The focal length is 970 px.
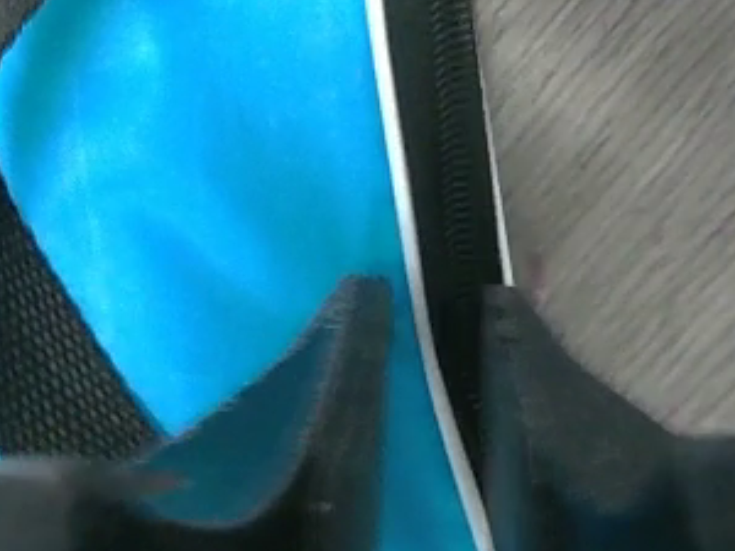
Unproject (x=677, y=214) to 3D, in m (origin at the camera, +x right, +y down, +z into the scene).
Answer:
(0.049, -0.010, 0.148)

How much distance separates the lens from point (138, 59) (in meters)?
0.139

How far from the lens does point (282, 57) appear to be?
136mm

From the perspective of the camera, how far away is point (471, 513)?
142 mm

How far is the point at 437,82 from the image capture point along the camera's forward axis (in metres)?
0.137

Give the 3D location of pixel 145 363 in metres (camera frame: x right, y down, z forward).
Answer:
(-0.032, 0.012, 0.145)

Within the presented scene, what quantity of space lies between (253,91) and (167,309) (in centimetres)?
3.4

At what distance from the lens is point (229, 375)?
14.6 centimetres

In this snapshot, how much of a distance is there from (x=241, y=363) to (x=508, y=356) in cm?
5.4

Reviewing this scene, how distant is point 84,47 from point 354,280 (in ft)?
0.169

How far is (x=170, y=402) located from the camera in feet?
0.475

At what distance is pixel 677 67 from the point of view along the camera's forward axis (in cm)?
14.3

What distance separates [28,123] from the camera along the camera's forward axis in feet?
0.468

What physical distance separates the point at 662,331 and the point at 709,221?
0.019m

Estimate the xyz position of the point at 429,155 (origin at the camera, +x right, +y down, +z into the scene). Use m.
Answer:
(0.009, -0.017, 0.138)

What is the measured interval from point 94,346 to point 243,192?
0.101 feet

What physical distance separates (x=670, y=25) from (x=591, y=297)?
0.148 feet

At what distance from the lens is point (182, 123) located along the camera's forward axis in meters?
0.141
